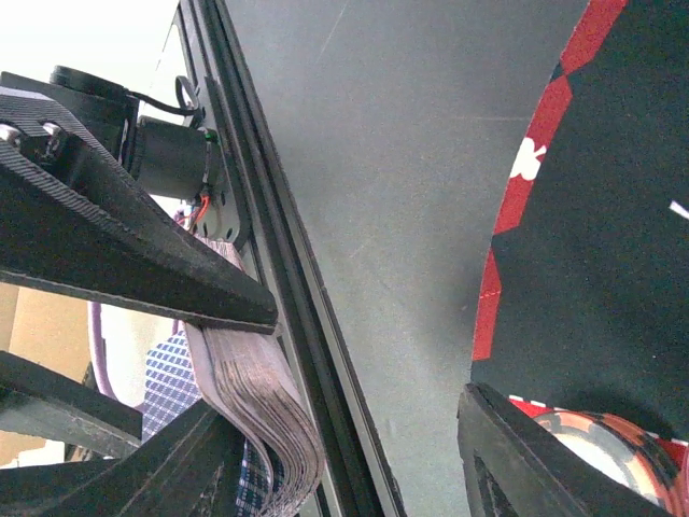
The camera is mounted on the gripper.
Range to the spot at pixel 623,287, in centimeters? 12.1 cm
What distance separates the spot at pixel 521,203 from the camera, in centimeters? 14.8 cm
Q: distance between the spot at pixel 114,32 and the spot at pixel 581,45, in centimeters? 60.6 cm
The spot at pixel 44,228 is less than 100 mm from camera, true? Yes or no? yes
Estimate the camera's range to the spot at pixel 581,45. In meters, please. 0.137 m
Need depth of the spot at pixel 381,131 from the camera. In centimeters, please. 21.4 cm
